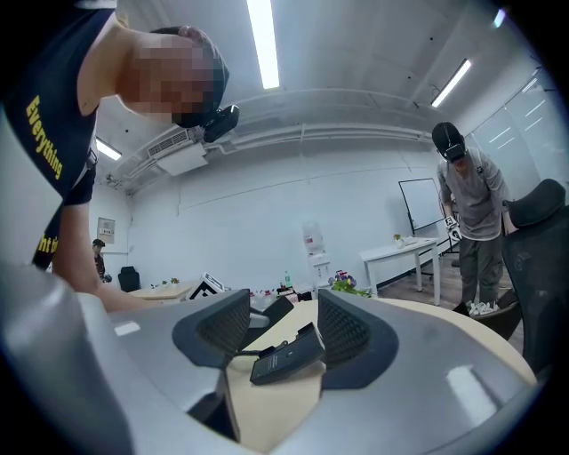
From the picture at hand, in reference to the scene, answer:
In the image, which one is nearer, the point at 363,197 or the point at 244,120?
the point at 244,120

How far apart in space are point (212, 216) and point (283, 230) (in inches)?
50.93

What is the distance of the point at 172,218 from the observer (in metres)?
2.262

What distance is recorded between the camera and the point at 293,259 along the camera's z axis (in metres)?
2.048

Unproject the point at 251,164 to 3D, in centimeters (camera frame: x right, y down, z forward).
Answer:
(-61.3, -114.7, 235.3)

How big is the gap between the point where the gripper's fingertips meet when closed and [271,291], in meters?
1.825

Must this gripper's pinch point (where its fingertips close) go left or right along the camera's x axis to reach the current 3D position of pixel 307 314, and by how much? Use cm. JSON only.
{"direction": "right", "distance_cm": 11.5}

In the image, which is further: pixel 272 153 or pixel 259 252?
pixel 272 153

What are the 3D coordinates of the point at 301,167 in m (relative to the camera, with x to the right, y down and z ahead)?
(0.325, -1.057, 2.301)

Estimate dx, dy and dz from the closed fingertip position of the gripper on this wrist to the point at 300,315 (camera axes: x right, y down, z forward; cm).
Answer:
(8.6, 36.2, 44.6)

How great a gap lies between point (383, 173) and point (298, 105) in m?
2.083

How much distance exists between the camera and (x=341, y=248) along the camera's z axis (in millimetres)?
2046

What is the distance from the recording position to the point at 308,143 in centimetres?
239.0

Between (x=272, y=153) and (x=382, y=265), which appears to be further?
(x=272, y=153)

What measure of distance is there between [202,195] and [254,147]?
1388mm

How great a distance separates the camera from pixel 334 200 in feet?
7.139

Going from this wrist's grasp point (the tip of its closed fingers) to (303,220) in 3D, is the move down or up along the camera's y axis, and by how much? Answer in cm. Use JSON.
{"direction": "up", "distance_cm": 13.4}

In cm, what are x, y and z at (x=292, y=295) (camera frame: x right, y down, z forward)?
(9.5, 73.1, 131.0)

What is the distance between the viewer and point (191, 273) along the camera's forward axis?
206.5 cm

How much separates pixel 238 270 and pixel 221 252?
416 millimetres

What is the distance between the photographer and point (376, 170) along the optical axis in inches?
88.60

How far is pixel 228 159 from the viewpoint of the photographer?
2.397m

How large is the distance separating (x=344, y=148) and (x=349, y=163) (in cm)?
35.2

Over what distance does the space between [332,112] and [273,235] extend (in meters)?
2.820

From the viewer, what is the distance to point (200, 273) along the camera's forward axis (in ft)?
6.757
